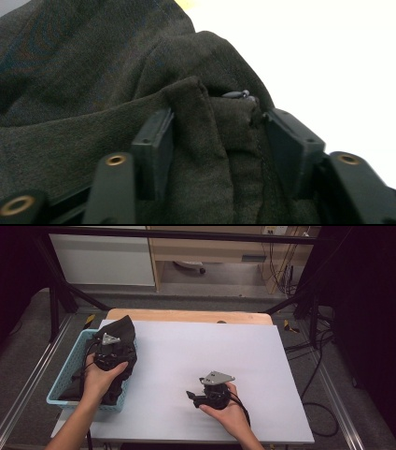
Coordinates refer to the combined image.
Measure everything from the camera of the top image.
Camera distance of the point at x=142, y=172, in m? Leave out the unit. 0.072
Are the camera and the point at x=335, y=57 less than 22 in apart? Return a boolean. True
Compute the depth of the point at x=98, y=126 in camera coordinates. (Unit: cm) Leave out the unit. 10.4
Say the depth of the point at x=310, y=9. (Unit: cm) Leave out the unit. 31.6
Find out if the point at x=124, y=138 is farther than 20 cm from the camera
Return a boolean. False
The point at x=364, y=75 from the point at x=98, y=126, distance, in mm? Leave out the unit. 295
